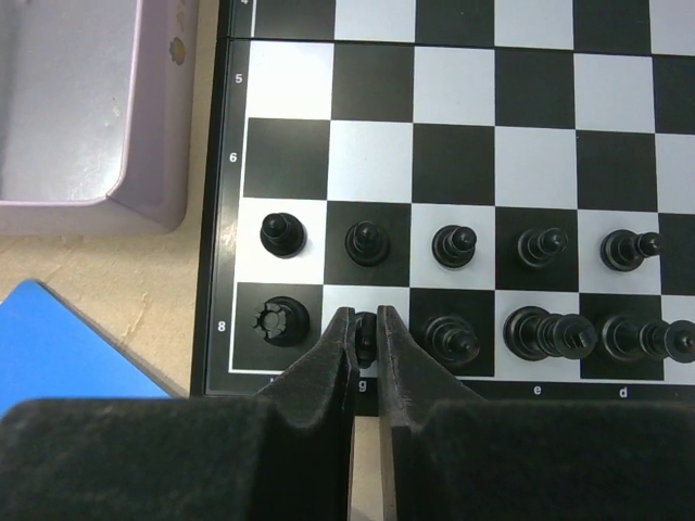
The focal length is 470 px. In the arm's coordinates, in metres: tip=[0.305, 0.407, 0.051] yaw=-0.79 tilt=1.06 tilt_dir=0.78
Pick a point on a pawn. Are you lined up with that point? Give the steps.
Pawn: at (456, 238)
Where the gripper would land, going straight down: (366, 319)
Offset right in the picture ≈ 0.030 m
Offset up in the picture ≈ 0.026 m
Picture right, in the arm's axes = (cos(yaw), sin(yaw)) = (cos(-0.79), sin(-0.79)) = (0.704, -0.710)
Picture up, in the arm's axes = (-sin(yaw), cos(yaw)) = (0.710, 0.704)
Move = offset right * picture right + offset up * picture up = 0.030 * (0.704, -0.710) + 0.026 * (0.710, 0.704) = (0.040, -0.003) m
Goal = tip + move = (0.305, 0.407) + (0.040, -0.003) = (0.345, 0.404) m
Length of the move = sqrt(0.040^2 + (-0.003)^2) = 0.040 m
Lined up (within 0.02 m)? 0.040 >= 0.02, so no
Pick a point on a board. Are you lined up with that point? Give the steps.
Board: at (591, 118)
Where the gripper would land, going straight down: (366, 319)
Offset right in the picture ≈ 0.087 m
Offset up in the picture ≈ 0.077 m
Picture right, in the arm's axes = (cos(yaw), sin(yaw)) = (cos(-0.79), sin(-0.79)) = (0.704, -0.710)
Picture up, in the arm's axes = (-sin(yaw), cos(yaw)) = (0.710, 0.704)
Move = offset right * picture right + offset up * picture up = 0.087 * (0.704, -0.710) + 0.077 * (0.710, 0.704) = (0.116, -0.008) m
Goal = tip + move = (0.305, 0.407) + (0.116, -0.008) = (0.421, 0.399) m
Length of the move = sqrt(0.116^2 + (-0.008)^2) = 0.116 m
Lined up (within 0.02 m)? 0.116 >= 0.02, so no
